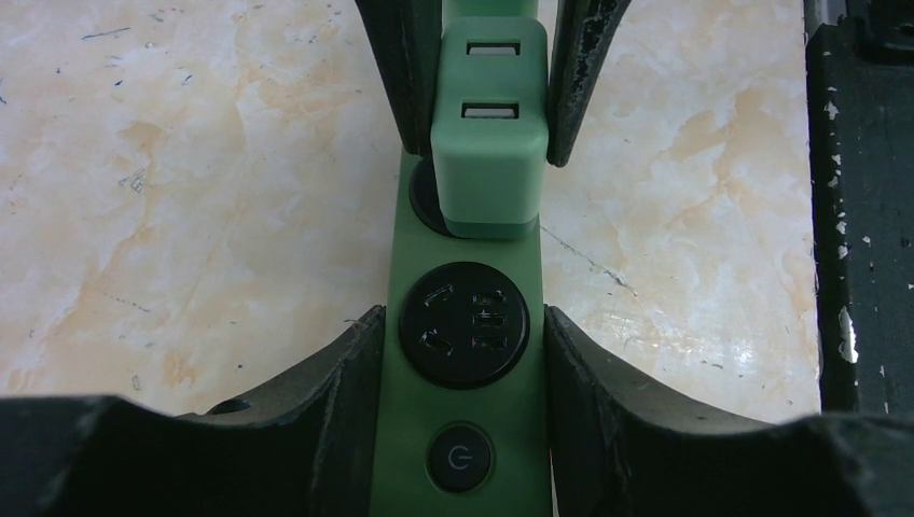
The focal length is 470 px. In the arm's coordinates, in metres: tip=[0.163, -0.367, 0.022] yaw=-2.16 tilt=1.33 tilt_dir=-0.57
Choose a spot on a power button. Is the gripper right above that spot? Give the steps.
Power button: pixel (458, 455)
Spot straight below the gripper: (464, 318)
Gap right in the image ≈ 0.000 m
Gap up in the image ≈ -0.042 m
Image right, in the arm's axes = (cos(yaw), sin(yaw)) = (cos(-2.16), sin(-2.16)) = (-0.556, -0.831)
Image up, in the arm's axes = (-sin(yaw), cos(yaw)) = (0.831, -0.556)
Move = gap right × image right + gap up × image up = 0.000 × (-0.556, -0.831) + (-0.042) × (0.831, -0.556) = (-0.035, 0.023) m
New position = tip + move = (0.163, -0.367) + (-0.035, 0.023) = (0.128, -0.344) m
Length of the move = √((-0.035)² + 0.023²) = 0.042 m
Lined up (within 0.02 m)? 0.042 ≥ 0.02, so no
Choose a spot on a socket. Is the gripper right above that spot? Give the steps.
Socket: pixel (465, 317)
Spot straight below the gripper: (464, 318)
Gap right in the image ≈ 0.002 m
Gap up in the image ≈ -0.007 m
Image right, in the arm's axes = (cos(yaw), sin(yaw)) = (cos(-2.16), sin(-2.16)) = (-0.556, -0.831)
Image up, in the arm's axes = (-sin(yaw), cos(yaw)) = (0.831, -0.556)
Move = gap right × image right + gap up × image up = 0.002 × (-0.556, -0.831) + (-0.007) × (0.831, -0.556) = (-0.007, 0.002) m
New position = tip + move = (0.163, -0.367) + (-0.007, 0.002) = (0.156, -0.365) m
Length of the move = √((-0.007)² + 0.002²) = 0.007 m
Lined up (within 0.02 m)? 0.007 < 0.02, so yes
